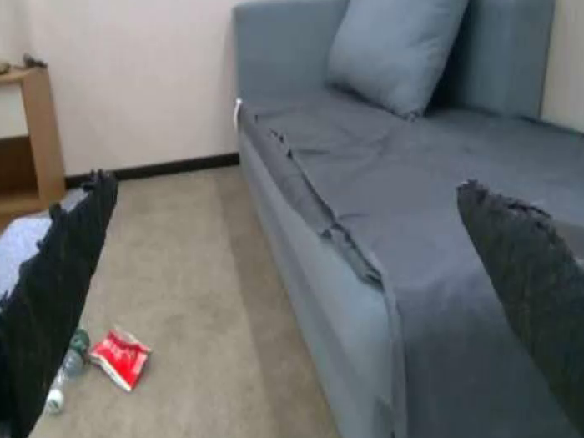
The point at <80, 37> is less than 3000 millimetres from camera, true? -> yes
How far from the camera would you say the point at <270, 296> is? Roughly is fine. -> 1156 millimetres
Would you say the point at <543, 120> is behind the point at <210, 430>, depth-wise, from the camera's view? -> yes
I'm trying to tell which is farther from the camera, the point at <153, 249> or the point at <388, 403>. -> the point at <153, 249>
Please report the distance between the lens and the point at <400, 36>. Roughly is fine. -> 1282 millimetres
